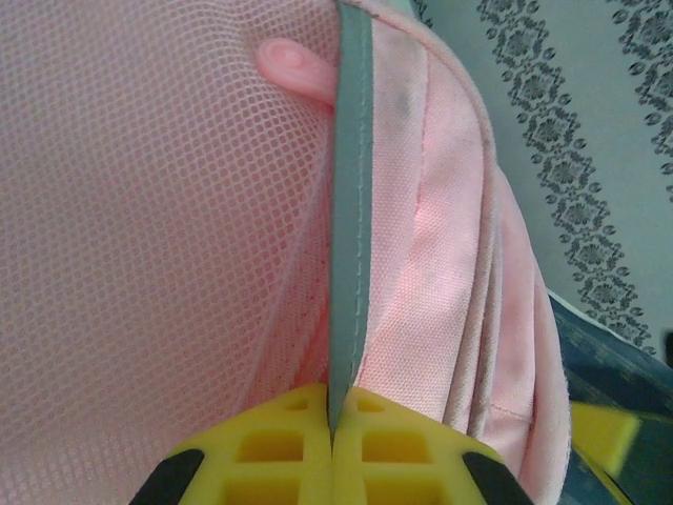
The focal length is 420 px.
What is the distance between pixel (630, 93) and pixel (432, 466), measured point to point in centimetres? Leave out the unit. 56.6
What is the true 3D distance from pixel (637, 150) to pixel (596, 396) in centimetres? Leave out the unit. 38.2
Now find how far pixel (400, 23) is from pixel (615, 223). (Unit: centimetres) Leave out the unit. 54.4
